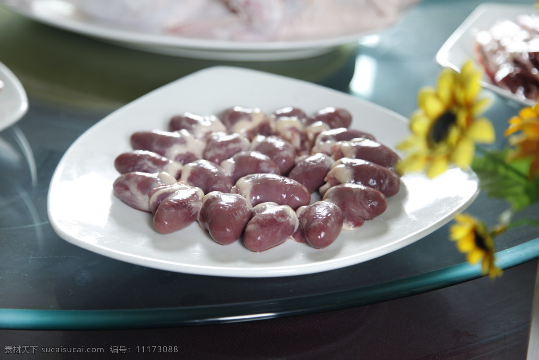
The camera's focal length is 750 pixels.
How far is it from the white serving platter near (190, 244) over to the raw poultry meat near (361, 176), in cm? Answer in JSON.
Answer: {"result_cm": 11}
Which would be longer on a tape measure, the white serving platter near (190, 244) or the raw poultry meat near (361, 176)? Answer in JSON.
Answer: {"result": "white serving platter"}
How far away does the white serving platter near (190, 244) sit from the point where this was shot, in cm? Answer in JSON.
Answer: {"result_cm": 41}
